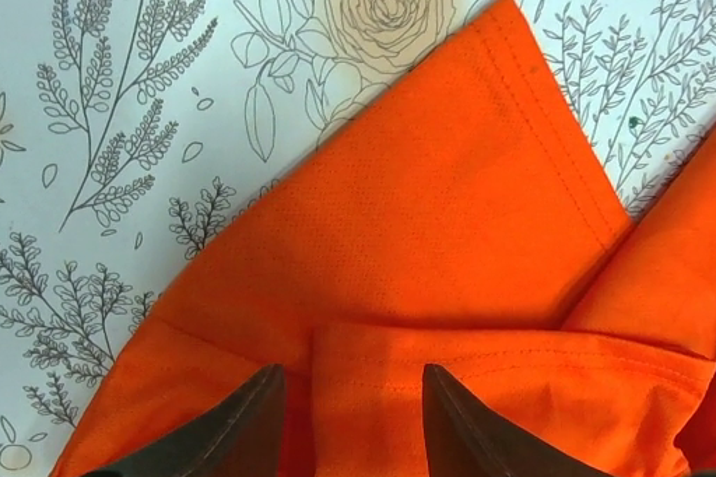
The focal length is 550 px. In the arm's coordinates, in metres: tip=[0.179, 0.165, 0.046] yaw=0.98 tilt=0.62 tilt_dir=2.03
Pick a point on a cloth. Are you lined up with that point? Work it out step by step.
Cloth: pixel (494, 260)
Going straight down, the gripper lands at: (330, 346)
Error right in the picture ≈ 0.063 m
Error up in the picture ≈ 0.019 m
Picture right, in the arm's axes = (cos(yaw), sin(yaw)) = (cos(0.98), sin(0.98)) = (0.557, 0.830)
Picture up, in the arm's axes = (-sin(yaw), cos(yaw)) = (-0.830, 0.557)
Move = error right · picture right + error up · picture up = 0.063 · (0.557, 0.830) + 0.019 · (-0.830, 0.557) = (0.019, 0.063) m
New position = tip + move = (0.179, 0.165) + (0.019, 0.063) = (0.198, 0.228) m
Distance to move = √(0.019² + 0.063²) = 0.066 m
Lined up (within 0.02 m)? 0.066 ≥ 0.02, so no
